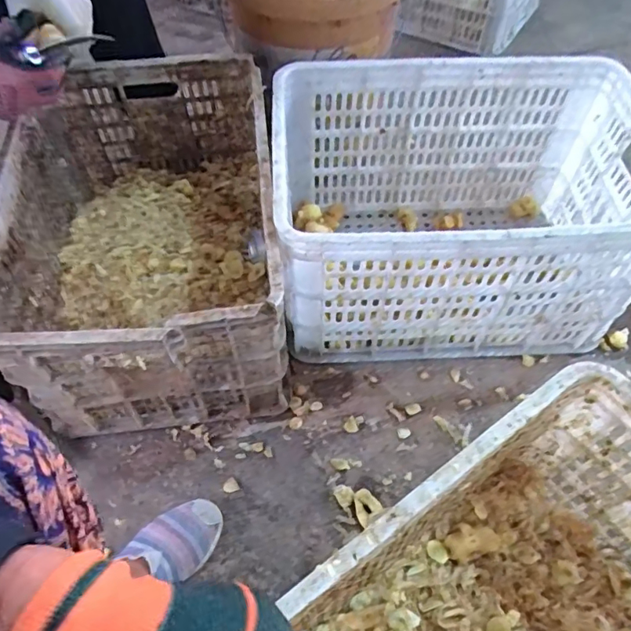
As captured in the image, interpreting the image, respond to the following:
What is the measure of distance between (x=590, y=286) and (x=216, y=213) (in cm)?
60.4

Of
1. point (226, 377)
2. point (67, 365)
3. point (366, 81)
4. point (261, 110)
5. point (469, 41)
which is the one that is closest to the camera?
point (67, 365)

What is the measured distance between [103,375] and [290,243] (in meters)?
0.271

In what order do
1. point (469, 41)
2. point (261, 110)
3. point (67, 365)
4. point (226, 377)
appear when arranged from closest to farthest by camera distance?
point (67, 365)
point (226, 377)
point (261, 110)
point (469, 41)

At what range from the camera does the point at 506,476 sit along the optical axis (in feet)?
2.136

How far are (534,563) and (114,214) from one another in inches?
31.18

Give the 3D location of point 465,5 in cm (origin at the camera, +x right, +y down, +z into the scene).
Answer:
(35.8, -73.9, 130.0)

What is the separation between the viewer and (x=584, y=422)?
0.544 m

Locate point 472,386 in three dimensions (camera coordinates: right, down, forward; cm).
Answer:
(24.3, 11.2, 80.2)

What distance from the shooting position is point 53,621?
0.198 metres

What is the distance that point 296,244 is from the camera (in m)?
0.607

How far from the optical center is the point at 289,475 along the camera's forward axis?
0.715 meters

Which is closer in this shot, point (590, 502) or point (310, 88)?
point (590, 502)

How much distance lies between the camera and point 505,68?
2.671 feet

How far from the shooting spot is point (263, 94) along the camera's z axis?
0.767m

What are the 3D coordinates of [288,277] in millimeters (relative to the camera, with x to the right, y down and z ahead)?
(-37, -50, 700)

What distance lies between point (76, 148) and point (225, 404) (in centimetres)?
52.3

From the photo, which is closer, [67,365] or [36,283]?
[67,365]

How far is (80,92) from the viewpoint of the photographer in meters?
0.843

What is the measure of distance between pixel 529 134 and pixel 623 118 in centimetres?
15.1

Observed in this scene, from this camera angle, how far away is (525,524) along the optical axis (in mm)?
614

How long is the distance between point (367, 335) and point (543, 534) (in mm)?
349

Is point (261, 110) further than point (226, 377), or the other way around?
point (261, 110)
